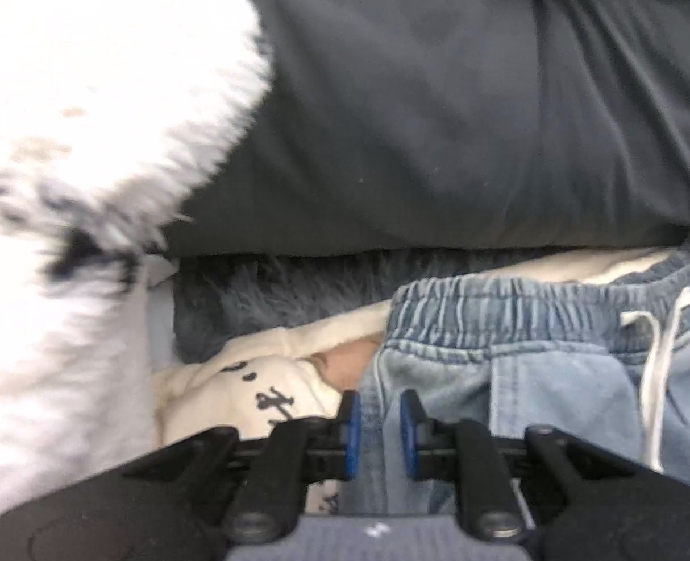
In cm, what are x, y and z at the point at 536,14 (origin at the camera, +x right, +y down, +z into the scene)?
(9.6, -14.0, 17.4)

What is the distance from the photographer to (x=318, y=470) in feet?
0.32

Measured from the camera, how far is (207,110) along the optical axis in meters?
0.10

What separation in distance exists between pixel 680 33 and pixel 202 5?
26.5 cm

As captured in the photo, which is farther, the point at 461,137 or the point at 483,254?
the point at 483,254

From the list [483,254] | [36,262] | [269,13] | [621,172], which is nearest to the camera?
[36,262]

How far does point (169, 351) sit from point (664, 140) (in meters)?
0.33

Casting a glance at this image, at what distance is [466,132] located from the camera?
187 millimetres

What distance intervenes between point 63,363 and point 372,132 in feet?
0.48

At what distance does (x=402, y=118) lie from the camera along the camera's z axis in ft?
0.57

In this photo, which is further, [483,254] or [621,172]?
[483,254]

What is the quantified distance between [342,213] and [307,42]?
8.5 cm

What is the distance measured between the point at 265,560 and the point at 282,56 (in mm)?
163

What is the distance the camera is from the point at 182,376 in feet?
0.64

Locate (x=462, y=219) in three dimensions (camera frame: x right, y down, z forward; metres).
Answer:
(0.063, -0.033, 0.224)

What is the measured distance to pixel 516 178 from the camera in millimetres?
210

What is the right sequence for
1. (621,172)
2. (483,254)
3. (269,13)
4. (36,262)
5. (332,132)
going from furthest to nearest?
(483,254), (621,172), (332,132), (269,13), (36,262)

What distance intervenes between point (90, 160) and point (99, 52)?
0.03 metres

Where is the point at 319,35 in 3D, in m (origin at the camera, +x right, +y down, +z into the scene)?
(-0.012, -0.097, 0.150)

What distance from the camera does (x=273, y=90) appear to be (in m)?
0.16

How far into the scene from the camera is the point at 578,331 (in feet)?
0.57

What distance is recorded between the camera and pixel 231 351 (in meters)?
0.21

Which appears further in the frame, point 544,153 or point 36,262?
point 544,153
